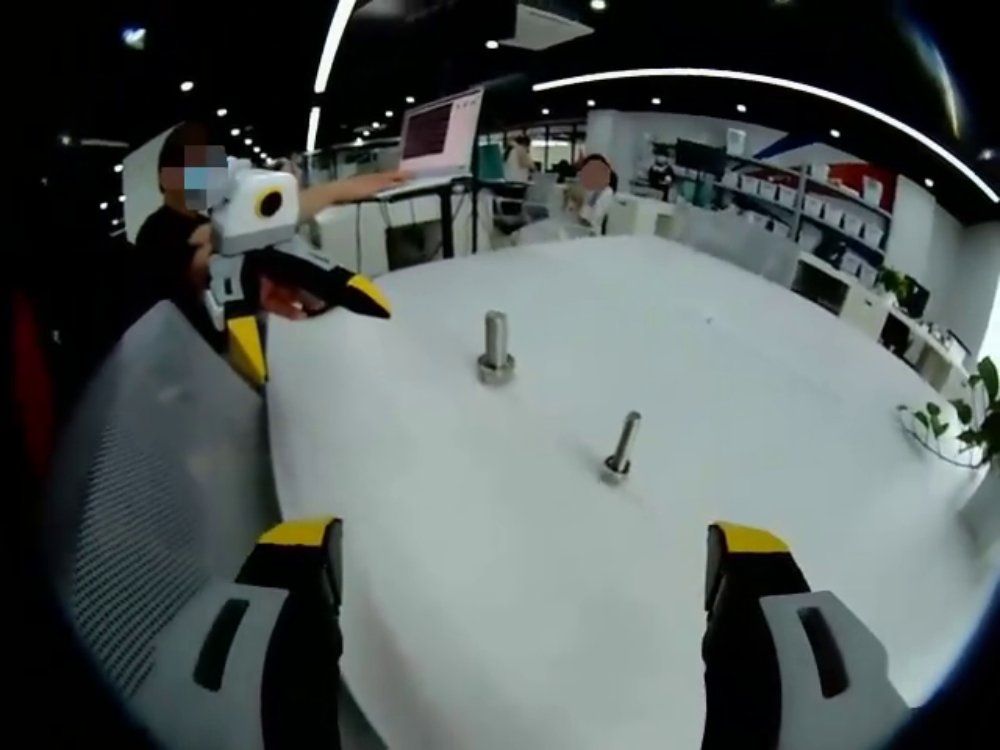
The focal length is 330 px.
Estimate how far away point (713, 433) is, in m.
0.260
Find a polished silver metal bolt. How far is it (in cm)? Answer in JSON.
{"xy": [616, 467], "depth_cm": 21.6}
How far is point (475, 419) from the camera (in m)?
0.277
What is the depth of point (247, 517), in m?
0.174
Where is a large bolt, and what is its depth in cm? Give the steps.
Position in the image: (494, 363)
Endpoints: (496, 311), (496, 385)
Size in the image = 385 − 311 = 74 px
True size ≈ 7.0 cm
Distance from the camera = focal length × true size ÷ size in the image = 330 × 7.0 ÷ 74 = 31.2 cm
